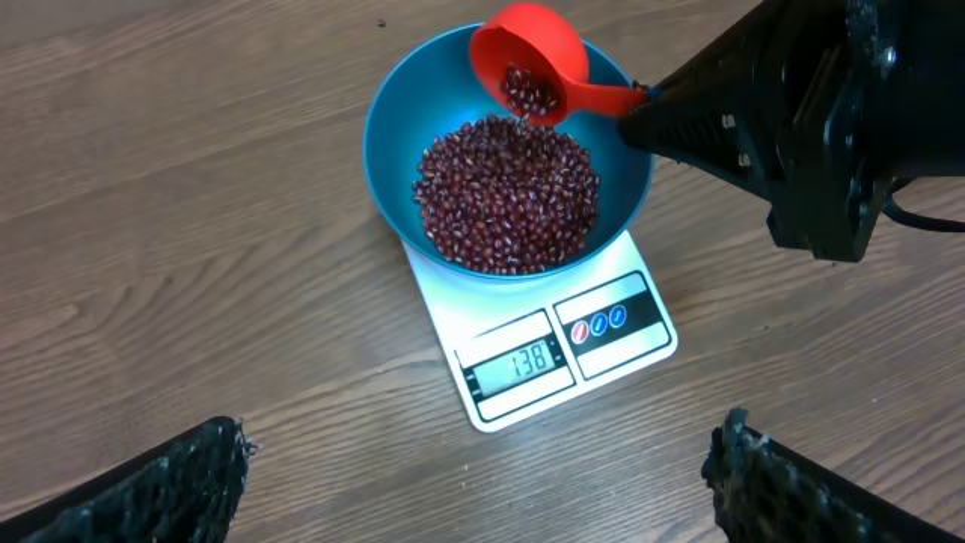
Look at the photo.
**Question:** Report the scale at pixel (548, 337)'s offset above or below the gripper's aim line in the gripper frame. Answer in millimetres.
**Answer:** The up/down offset of the scale at pixel (548, 337) from the tool axis, in the gripper's own frame, is 113 mm down.

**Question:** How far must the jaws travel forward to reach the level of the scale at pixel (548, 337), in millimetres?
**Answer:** About 208 mm along the axis.

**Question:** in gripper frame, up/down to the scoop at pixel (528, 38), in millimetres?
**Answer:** Move 70 mm up.

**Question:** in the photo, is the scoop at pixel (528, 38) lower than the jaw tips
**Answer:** No.

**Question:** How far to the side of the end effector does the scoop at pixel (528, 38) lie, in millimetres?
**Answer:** Just about 21 mm to the right.

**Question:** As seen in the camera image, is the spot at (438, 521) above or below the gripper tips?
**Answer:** In the camera image, the spot at (438, 521) is below the gripper tips.

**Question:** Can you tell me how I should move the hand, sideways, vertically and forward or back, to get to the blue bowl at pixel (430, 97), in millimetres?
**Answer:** I'd say 36 mm to the left, 34 mm up and 271 mm forward.

